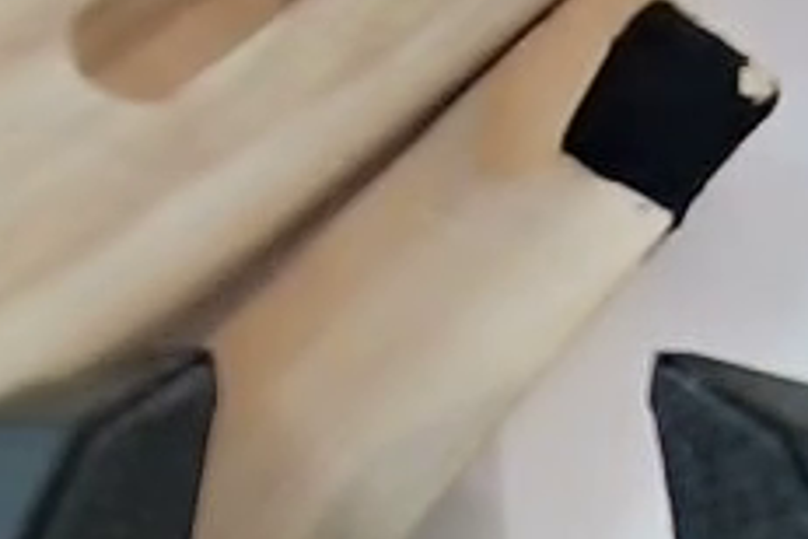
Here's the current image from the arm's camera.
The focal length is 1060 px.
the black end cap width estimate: 0.016 m
